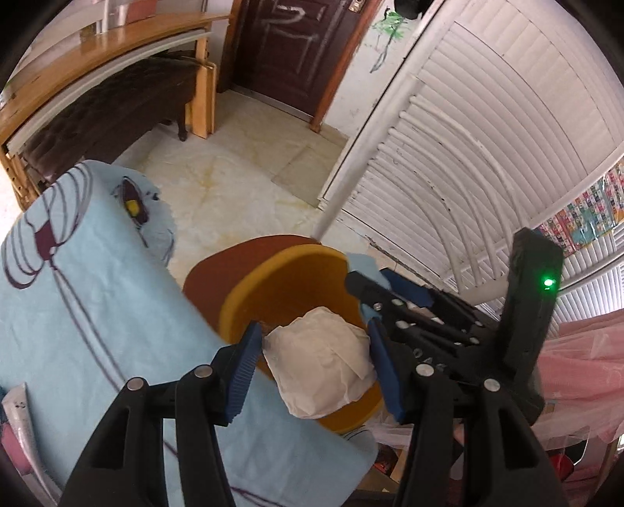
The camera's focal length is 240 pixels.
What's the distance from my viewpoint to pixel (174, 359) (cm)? 12.1 cm
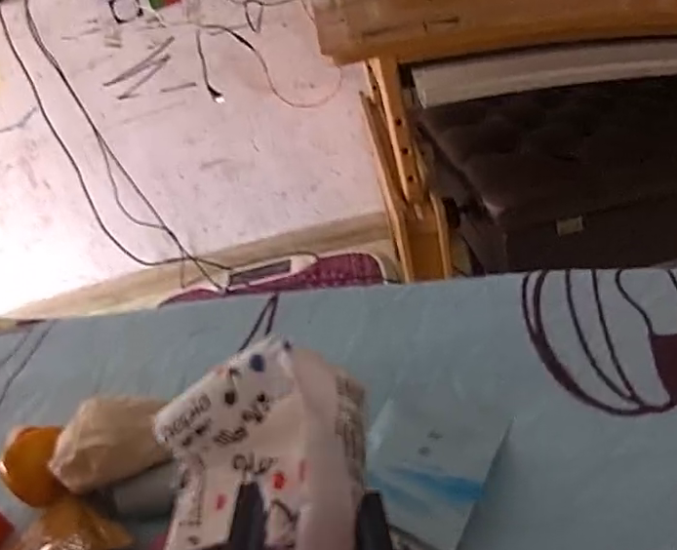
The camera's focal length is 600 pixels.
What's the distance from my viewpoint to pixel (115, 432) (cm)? 21.7 cm
